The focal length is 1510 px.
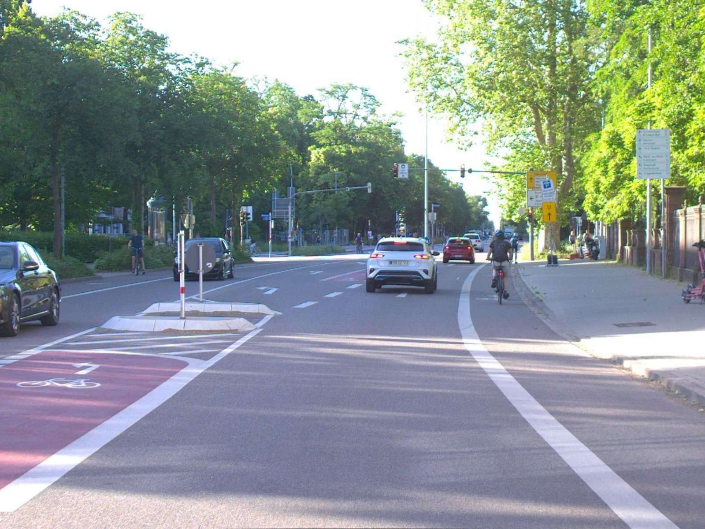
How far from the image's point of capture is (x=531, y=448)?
10640 mm

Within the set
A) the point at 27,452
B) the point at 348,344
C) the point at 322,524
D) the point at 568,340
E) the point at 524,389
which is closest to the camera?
the point at 322,524

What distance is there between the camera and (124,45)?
188 feet

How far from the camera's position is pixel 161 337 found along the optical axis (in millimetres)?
21202

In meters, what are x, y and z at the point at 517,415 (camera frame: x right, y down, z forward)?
(1.38, 1.25, 12.60)

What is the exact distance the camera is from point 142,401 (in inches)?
523

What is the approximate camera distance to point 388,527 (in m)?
7.75

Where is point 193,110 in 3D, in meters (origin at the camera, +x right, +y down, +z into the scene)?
(-7.06, -6.80, 67.10)

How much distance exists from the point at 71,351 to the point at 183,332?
12.7ft

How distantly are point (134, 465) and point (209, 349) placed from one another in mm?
9349

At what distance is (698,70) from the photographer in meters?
31.8

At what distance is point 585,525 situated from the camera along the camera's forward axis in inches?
309

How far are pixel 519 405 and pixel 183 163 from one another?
192ft

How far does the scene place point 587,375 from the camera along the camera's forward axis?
16.4 m

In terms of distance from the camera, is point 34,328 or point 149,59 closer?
point 34,328

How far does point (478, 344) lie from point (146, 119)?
115ft

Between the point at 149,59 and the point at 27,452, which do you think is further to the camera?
the point at 149,59

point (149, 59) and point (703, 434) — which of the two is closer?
point (703, 434)

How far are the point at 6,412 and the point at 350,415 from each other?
2.81 m

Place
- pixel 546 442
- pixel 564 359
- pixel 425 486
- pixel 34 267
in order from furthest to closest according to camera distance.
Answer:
pixel 34 267 > pixel 564 359 > pixel 546 442 > pixel 425 486

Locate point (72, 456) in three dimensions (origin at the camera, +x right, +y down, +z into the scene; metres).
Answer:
(-1.86, 1.27, 10.03)

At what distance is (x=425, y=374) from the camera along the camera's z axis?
637 inches

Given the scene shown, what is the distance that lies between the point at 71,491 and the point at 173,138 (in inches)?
2277
